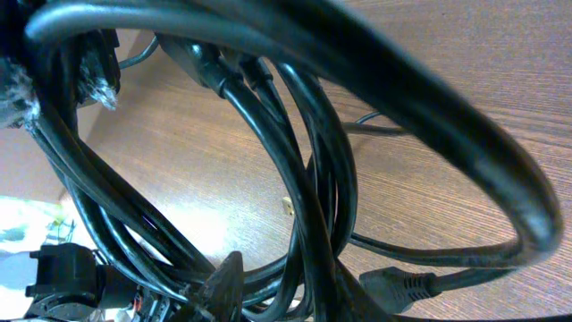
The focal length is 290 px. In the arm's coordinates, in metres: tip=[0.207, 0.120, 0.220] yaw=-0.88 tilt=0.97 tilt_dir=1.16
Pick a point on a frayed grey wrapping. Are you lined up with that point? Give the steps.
Frayed grey wrapping: pixel (99, 80)
Where the gripper would land if it went straight down: (418, 278)
Error right in the picture ~ -0.015 m
Error up in the picture ~ 0.041 m
Picture right, in the arm's axes = (cos(yaw), sin(yaw)) = (cos(-0.88), sin(-0.88)) = (0.637, -0.771)
Picture up, in the arm's axes = (-sin(yaw), cos(yaw)) = (0.771, 0.637)
Move = error right * picture right + error up * picture up = -0.015 * (0.637, -0.771) + 0.041 * (0.771, 0.637) = (0.022, 0.038) m
Goal = tip + move = (0.207, 0.120) + (0.022, 0.038) = (0.229, 0.158) m
Length of the move = sqrt(0.022**2 + 0.038**2) = 0.044 m
Lined up (within 0.02 m)? 0.044 >= 0.02, so no
